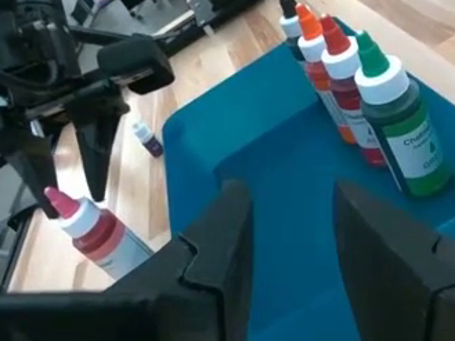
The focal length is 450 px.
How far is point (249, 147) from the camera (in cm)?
44.2
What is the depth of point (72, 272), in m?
0.441
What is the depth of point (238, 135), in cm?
44.2
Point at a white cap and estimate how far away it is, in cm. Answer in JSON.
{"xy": [382, 89], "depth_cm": 24.5}
